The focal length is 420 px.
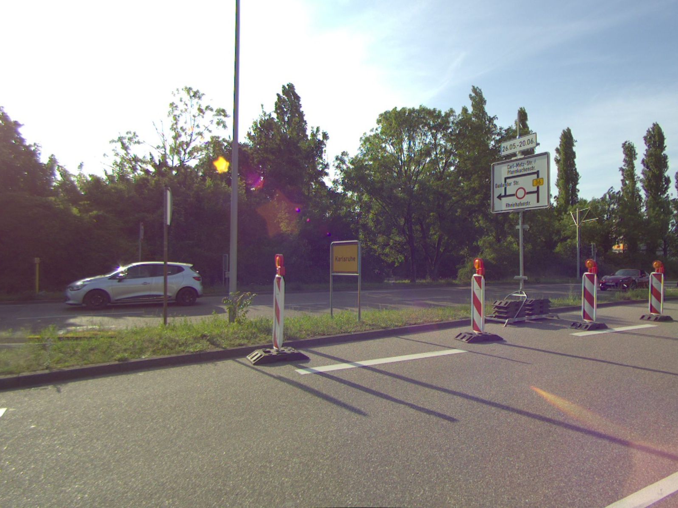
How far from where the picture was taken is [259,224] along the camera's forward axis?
991 inches

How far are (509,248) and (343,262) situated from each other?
92.4 feet

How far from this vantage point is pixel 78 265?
1904 cm

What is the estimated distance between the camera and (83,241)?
1914cm

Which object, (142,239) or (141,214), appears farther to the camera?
(141,214)

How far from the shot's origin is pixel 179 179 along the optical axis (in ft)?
82.3

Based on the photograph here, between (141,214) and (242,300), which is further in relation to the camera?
(141,214)

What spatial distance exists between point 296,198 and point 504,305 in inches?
948

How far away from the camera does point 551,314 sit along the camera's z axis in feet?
33.1

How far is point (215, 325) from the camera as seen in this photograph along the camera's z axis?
8242 mm

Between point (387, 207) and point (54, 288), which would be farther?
point (387, 207)

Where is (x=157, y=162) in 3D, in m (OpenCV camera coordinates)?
(-10.49, -5.12, 24.96)

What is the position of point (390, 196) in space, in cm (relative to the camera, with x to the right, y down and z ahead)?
(357, -381, 2850)

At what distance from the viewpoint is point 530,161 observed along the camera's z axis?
9831 millimetres

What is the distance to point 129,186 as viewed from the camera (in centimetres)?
2365

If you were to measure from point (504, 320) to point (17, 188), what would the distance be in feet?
74.4

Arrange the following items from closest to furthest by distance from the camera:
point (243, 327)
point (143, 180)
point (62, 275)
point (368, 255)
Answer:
point (243, 327) → point (62, 275) → point (143, 180) → point (368, 255)

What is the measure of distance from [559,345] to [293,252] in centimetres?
1891

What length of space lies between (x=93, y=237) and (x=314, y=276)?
11.6m

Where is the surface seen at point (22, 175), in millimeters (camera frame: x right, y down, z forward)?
(-15445, -3719, 21407)

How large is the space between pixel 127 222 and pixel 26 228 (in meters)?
4.53

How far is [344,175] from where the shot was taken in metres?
32.2

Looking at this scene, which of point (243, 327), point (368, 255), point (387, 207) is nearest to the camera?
point (243, 327)
